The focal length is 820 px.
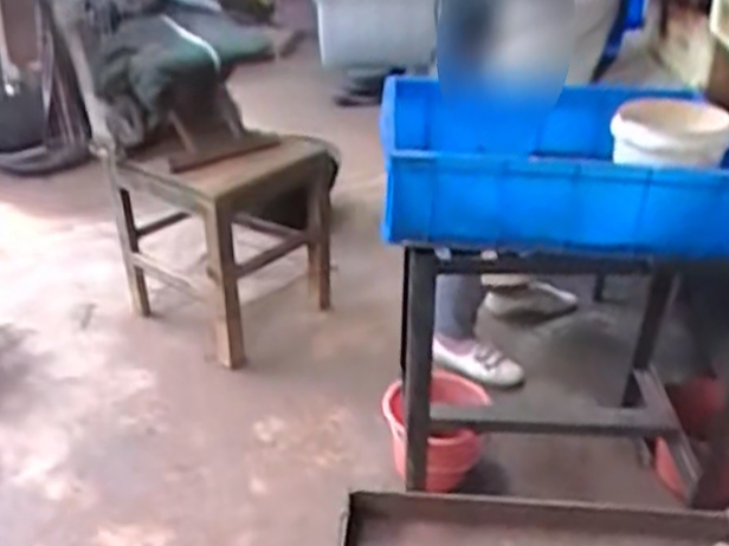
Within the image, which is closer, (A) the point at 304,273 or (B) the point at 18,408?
(B) the point at 18,408

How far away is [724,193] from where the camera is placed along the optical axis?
3.611ft

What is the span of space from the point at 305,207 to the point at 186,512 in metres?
0.837

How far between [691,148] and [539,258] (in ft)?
0.829

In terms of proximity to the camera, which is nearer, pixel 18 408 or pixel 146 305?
pixel 18 408

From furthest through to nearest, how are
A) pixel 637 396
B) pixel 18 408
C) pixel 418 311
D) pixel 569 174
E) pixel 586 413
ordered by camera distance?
pixel 18 408 → pixel 637 396 → pixel 586 413 → pixel 418 311 → pixel 569 174

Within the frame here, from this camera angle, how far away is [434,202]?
1.093 meters

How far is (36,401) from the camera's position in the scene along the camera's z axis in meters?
2.163

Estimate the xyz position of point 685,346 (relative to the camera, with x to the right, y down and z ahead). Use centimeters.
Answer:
(69.7, 16.0, 179.6)

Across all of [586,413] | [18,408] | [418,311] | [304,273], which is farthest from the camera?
[304,273]

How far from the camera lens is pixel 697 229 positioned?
1139 millimetres

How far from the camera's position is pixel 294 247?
2237 mm

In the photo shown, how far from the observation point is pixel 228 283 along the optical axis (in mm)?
2089

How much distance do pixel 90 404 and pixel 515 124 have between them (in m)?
1.386

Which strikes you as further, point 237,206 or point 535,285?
point 535,285

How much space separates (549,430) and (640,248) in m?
0.577

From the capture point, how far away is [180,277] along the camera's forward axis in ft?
7.474

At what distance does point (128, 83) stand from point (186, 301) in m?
0.633

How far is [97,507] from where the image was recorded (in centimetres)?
168.5

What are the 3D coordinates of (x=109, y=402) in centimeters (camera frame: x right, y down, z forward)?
(-65.5, 33.3, 208.6)

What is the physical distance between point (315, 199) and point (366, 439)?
0.654 metres

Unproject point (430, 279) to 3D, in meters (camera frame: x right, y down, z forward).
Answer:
(0.099, 0.010, 1.236)

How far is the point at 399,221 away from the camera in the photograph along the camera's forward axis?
114.4cm
